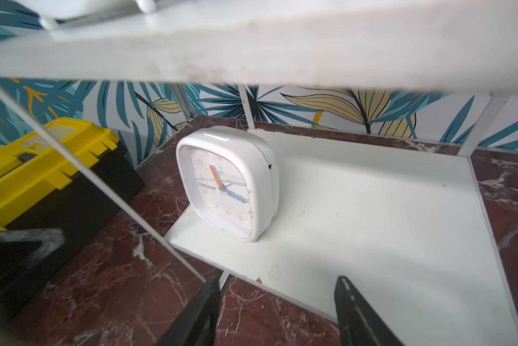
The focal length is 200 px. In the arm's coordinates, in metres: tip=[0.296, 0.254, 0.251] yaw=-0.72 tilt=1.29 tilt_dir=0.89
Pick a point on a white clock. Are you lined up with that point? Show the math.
White clock: at (228, 183)
Where the gripper would land, going straight down: (291, 328)
Offset right in the picture ≈ -0.045 m
Offset up in the picture ≈ 0.086 m
Picture right, in the arm's axes = (cos(yaw), sin(yaw)) = (cos(-0.72), sin(-0.72)) = (0.752, -0.659)
Picture up, in the arm's axes = (-sin(yaw), cos(yaw)) = (0.659, 0.752)
Move = offset right × picture right + offset up × picture up = -0.045 × (0.752, -0.659) + 0.086 × (0.659, 0.752) = (0.023, 0.094) m
Goal = tip + move = (0.296, 0.254) + (0.023, 0.094) = (0.319, 0.348) m
Distance to move = √(0.023² + 0.094²) = 0.097 m
Lined up (within 0.02 m)? 0.097 ≥ 0.02, so no
